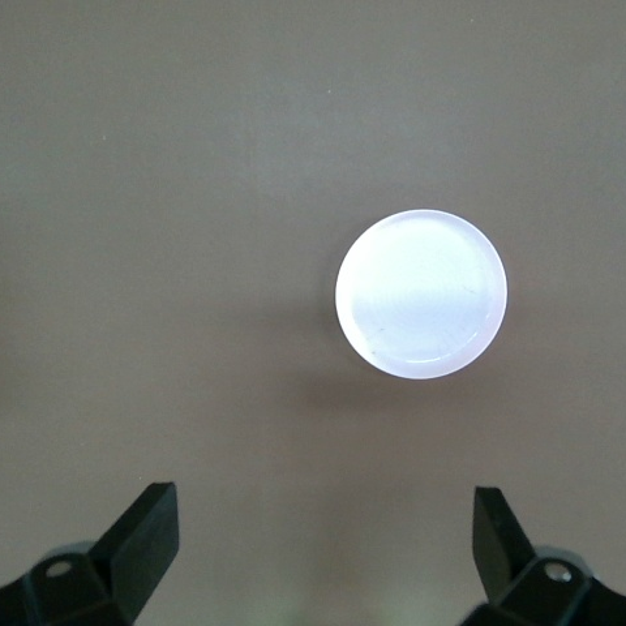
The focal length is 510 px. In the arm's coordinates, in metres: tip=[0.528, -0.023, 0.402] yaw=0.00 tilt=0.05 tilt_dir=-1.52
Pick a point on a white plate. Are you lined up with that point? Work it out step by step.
White plate: pixel (421, 286)
Spot straight below the gripper: (349, 309)
Error right in the image: about 0.080 m
Error up in the image: about 0.024 m
Image right, in the arm's axes = (cos(yaw), sin(yaw)) = (cos(0.00), sin(0.00)) = (1.000, 0.000)
Image up, in the arm's axes = (-sin(yaw), cos(yaw)) = (0.000, 1.000)
Move = error right * image right + error up * image up = 0.080 * (1.000, 0.000) + 0.024 * (0.000, 1.000) = (0.080, 0.024) m
Target = tip + move = (0.528, -0.023) + (0.080, 0.024) = (0.608, 0.001) m
Length of the move = sqrt(0.080^2 + 0.024^2) = 0.084 m
Lined up (within 0.02 m)? 0.084 >= 0.02, so no
